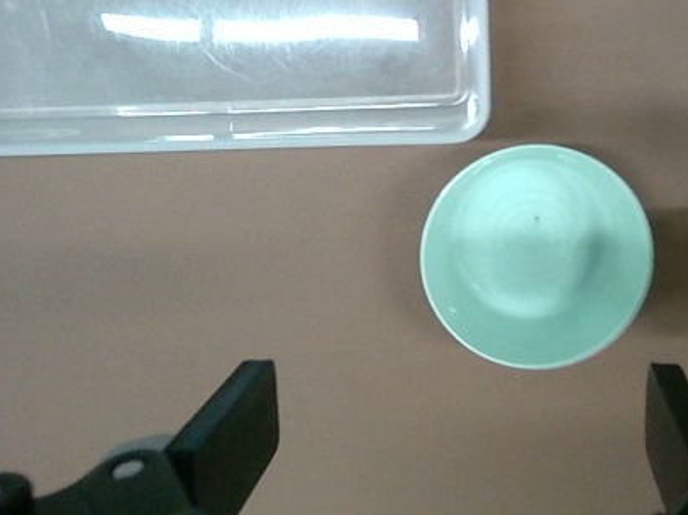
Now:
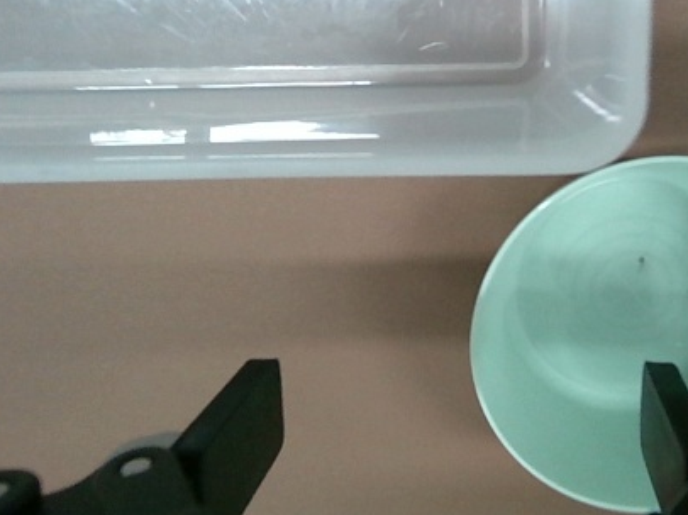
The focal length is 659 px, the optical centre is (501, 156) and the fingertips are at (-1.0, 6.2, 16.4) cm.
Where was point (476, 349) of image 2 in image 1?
[426, 272]
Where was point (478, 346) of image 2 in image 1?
[428, 270]
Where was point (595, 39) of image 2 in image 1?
[474, 71]
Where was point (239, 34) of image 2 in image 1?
[284, 79]
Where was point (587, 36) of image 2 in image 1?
[472, 70]
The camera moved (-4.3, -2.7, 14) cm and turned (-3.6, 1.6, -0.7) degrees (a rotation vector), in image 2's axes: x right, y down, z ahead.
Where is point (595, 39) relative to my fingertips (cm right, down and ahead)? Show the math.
Match in image 1: (474, 71)
Lens distortion: small
Corrected for the turn = (474, 71) rotated by (3.6, -1.6, 0.7) degrees = (456, 28)
Shift in x = 456 - 595 = -139 px
Pixels from centre = 456 - 501 = -45 px
Depth = (focal length * move right - pixels from centre * move ahead) / shift = (659 * (-4.3) - (-45) * 14) / (-139) = (-2833.7 - (-630)) / (-139) = -2203.7 / (-139) = 15.9 cm
Right of the camera = (x - centre x) * depth / focal length = (595 - 501) * 15.9 / 659 = 2.3 cm
Down from the camera = (y - centre y) * depth / focal length = (39 - 156) * 15.9 / 659 = -2.8 cm
Offset = (right, down, depth) - fingertips = (2.3, -2.8, 15.9) - (-1.0, 6.2, 16.4) = (3.3, -9.0, -0.5) cm
Between the fingers? no
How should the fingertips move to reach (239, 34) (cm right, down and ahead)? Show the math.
Match in image 1: (284, 79)
Lens distortion: small
Corrected for the turn = (284, 79) rotated by (3.6, -1.6, 0.7) degrees = (262, 33)
Shift in x = 262 - 239 = 23 px
Pixels from centre = 262 - 501 = -239 px
Depth = (focal length * move right - pixels from centre * move ahead) / shift = (659 * (-4.3) - (-239) * 14) / 23 = (-2833.7 - (-3346)) / 23 = 512.3 / 23 = 22.3 cm
Right of the camera = (x - centre x) * depth / focal length = (239 - 501) * 22.3 / 659 = -8.9 cm
Down from the camera = (y - centre y) * depth / focal length = (34 - 156) * 22.3 / 659 = -4.1 cm
Offset = (right, down, depth) - fingertips = (-8.9, -4.1, 22.3) - (-1.0, 6.2, 16.4) = (-7.9, -10.3, 5.9) cm
Between the fingers? no
